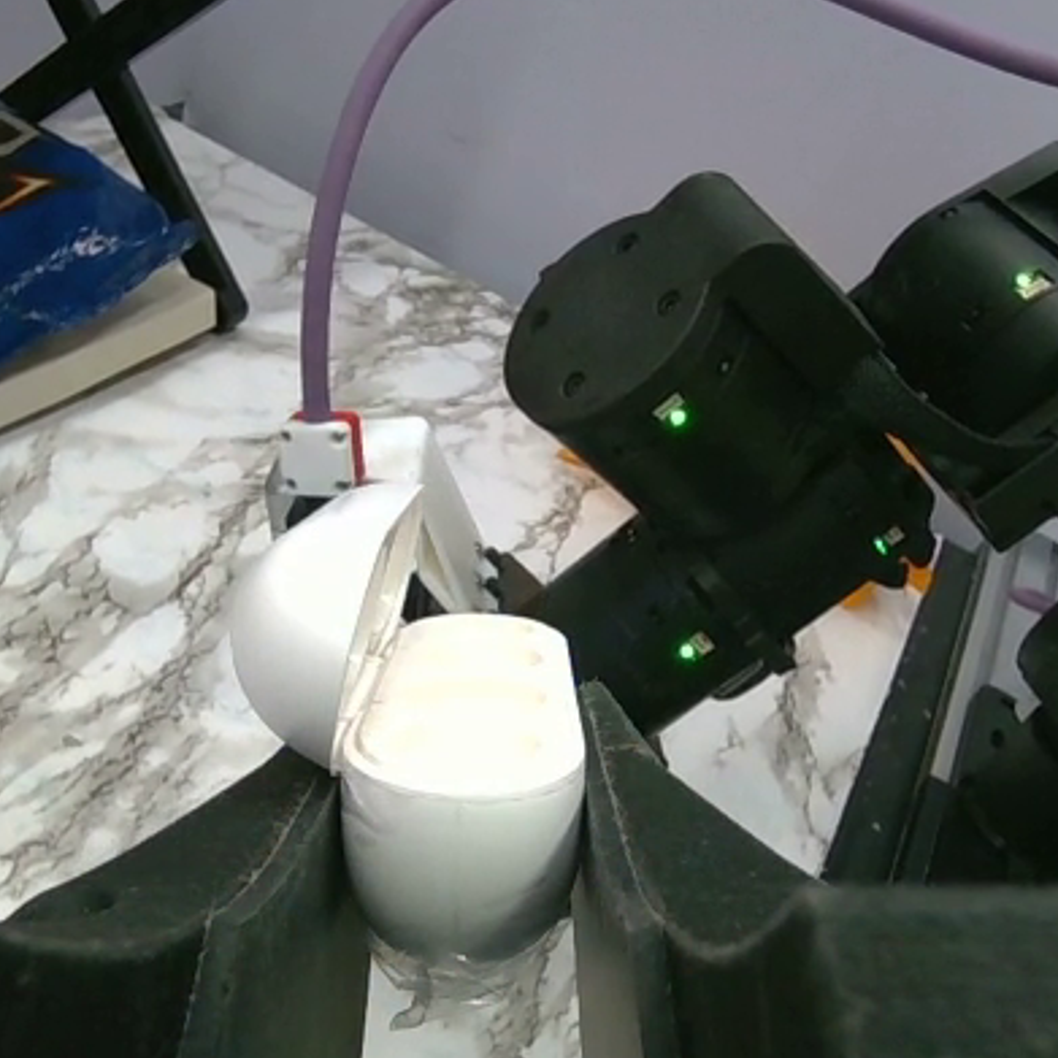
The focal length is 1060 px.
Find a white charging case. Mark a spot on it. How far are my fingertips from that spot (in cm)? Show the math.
Where the fingertips would meet: pixel (476, 709), depth ≈ 14.9 cm
White charging case: pixel (445, 718), depth ≈ 10.5 cm
Ahead = object depth - fingertip depth = 10.5 - 14.9 = -4.4 cm
Right of the fingertips ≈ -0.1 cm
Down from the fingertips ≈ -0.5 cm
Distance = sqrt(ahead^2 + right^2 + down^2) = sqrt((-4.4)^2 + (-0.1)^2 + (-0.5)^2) = 4.4 cm
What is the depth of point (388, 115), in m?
0.820
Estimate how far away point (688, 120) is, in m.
0.715
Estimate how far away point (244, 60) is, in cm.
85.6
